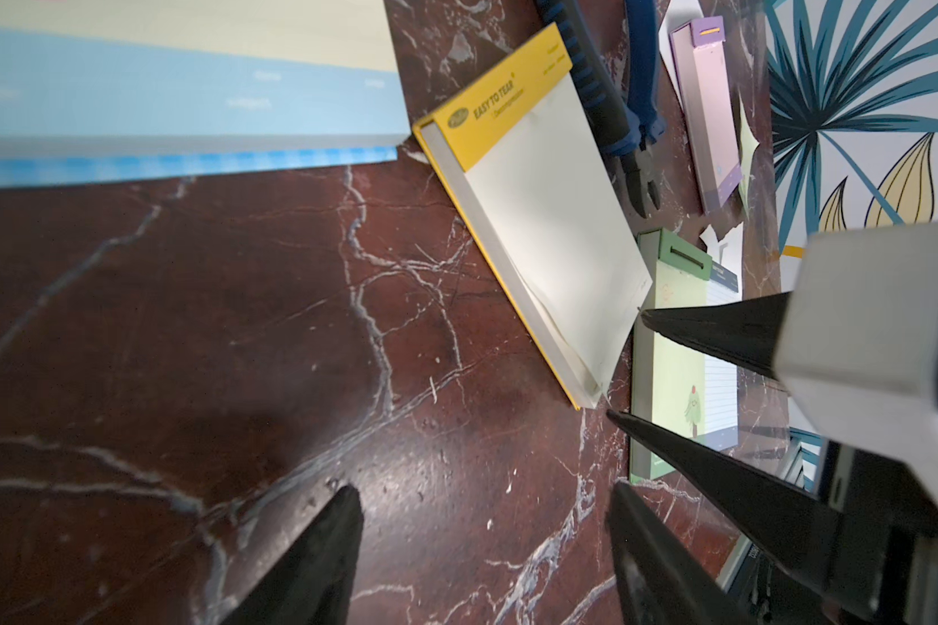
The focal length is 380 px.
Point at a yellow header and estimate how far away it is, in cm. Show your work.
Position in the image: (478, 116)
Edge pixels: (482, 76), (516, 122)
Apparent size = √((516 - 482)² + (122 - 76)²) = 57 px
Actual size ≈ 2.1 cm
Distance = focal length × actual size / apparent size = 380 × 2.1 / 57 = 14.0 cm
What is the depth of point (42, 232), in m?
0.077
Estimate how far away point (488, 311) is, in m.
0.159
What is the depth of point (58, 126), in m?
0.070
